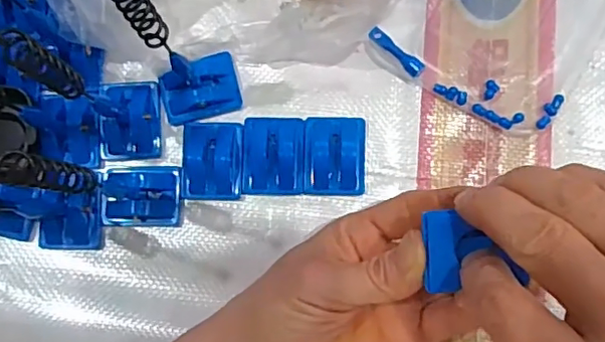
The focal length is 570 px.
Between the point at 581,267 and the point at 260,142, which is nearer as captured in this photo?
the point at 581,267

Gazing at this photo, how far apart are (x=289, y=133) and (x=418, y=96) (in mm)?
77

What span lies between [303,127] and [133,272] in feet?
0.414

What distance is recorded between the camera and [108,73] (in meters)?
0.337

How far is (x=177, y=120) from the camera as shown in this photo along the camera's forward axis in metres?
0.324

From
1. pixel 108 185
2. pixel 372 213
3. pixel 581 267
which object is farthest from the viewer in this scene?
pixel 108 185

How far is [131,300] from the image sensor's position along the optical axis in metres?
0.320

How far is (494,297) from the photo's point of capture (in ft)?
0.625

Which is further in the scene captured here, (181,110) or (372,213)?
(181,110)

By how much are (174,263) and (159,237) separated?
0.017 m

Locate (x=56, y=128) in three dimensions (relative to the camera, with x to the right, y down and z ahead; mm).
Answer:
(-136, -24, 314)

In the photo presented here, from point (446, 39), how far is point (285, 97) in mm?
99

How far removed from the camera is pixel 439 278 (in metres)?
0.234

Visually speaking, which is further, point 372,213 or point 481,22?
point 481,22

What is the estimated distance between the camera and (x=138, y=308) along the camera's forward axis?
0.320 metres

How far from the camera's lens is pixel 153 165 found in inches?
12.87

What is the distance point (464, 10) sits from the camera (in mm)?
329

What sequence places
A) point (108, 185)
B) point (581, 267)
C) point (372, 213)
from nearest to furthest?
point (581, 267) < point (372, 213) < point (108, 185)

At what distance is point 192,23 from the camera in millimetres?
336

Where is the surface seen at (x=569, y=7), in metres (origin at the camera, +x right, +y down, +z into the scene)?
(0.154, -0.094, 0.328)

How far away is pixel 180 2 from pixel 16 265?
6.93 inches

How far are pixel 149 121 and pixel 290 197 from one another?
0.091m

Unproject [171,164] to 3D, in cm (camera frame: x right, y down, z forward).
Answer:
(-7.6, -0.4, 33.2)
